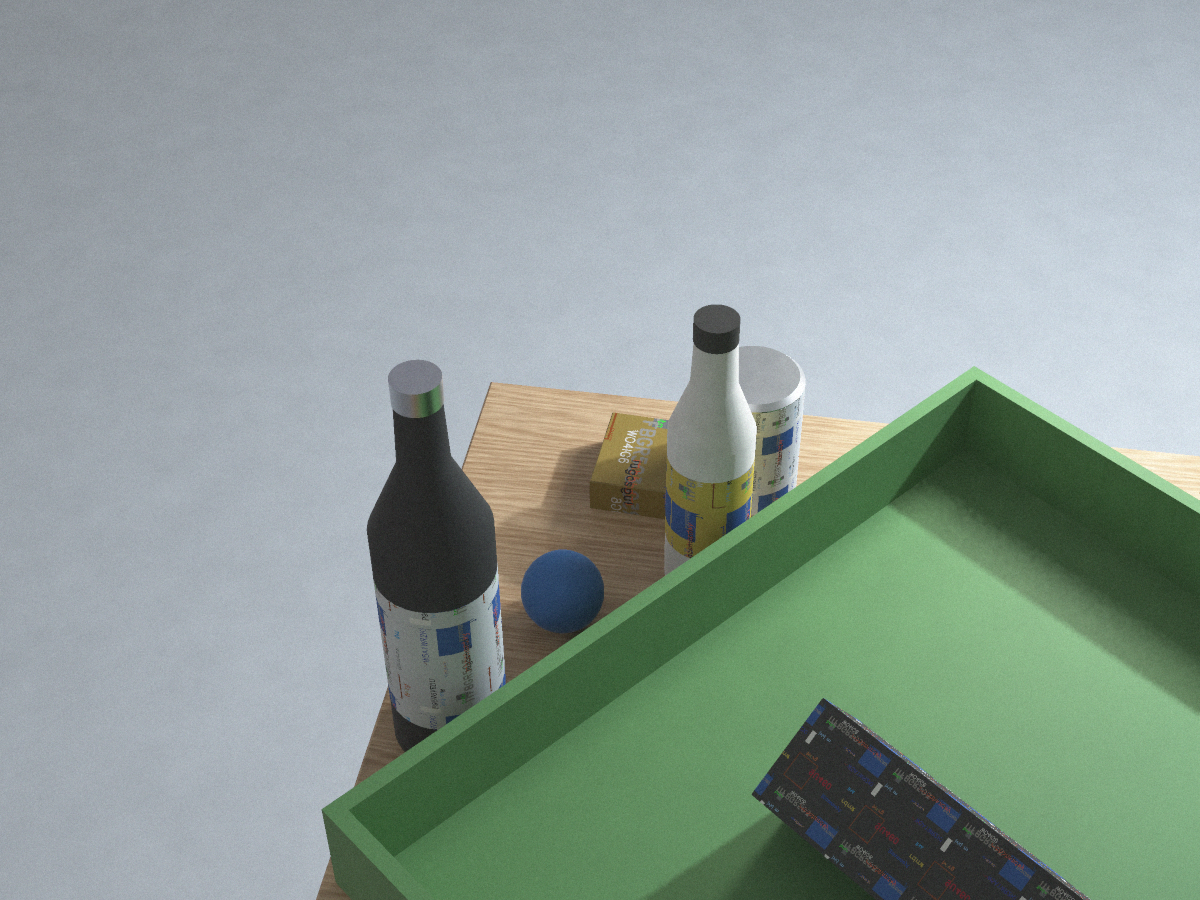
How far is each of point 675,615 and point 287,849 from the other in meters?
0.82

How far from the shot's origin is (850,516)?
1.28 m

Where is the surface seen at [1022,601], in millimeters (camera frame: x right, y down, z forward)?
(299, 107, 1237)

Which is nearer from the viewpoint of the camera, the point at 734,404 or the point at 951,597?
the point at 734,404

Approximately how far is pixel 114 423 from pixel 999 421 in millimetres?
1400

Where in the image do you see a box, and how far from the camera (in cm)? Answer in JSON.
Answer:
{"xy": [631, 467], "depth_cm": 130.8}

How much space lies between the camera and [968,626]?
1220 mm

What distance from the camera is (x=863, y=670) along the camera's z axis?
3.910 feet

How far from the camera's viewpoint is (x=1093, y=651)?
3.945ft

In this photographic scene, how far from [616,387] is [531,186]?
50.6 cm

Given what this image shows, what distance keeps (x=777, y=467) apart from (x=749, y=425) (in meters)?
0.12

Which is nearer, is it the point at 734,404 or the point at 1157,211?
the point at 734,404

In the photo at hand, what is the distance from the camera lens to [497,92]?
2955mm

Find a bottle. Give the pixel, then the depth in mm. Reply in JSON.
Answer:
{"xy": [433, 568], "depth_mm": 1013}

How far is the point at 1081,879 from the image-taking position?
3.502 ft

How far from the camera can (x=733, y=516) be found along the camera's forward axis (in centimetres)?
119.6

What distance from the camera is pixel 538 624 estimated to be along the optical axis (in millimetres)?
1205

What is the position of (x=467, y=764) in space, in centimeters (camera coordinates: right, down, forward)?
(-8.3, 19.6, 108.8)

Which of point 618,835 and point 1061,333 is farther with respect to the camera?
point 1061,333
